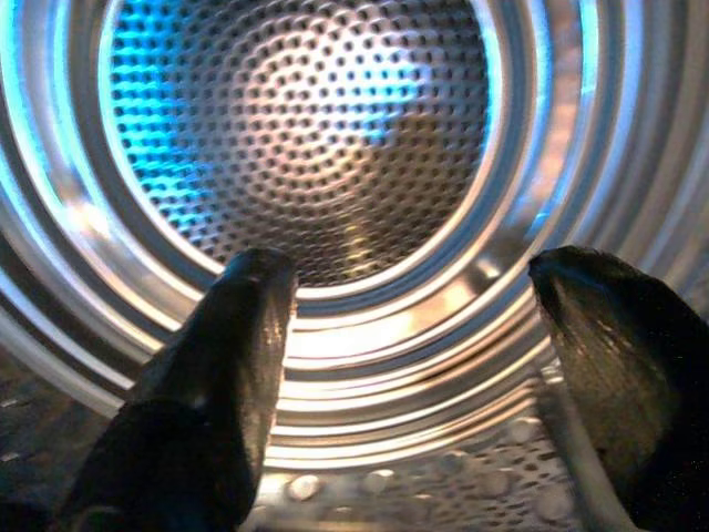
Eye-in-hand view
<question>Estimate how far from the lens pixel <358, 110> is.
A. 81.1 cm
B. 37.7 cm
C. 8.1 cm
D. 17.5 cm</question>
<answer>B</answer>
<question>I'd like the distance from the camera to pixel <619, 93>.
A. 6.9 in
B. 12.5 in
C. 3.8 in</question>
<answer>B</answer>
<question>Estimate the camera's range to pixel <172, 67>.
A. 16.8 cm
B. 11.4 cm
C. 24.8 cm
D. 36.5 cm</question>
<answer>D</answer>
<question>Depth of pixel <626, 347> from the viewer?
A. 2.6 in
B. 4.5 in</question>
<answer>A</answer>
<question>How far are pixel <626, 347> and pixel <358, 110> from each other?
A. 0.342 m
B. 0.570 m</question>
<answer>A</answer>
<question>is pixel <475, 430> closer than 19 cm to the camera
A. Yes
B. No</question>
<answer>B</answer>
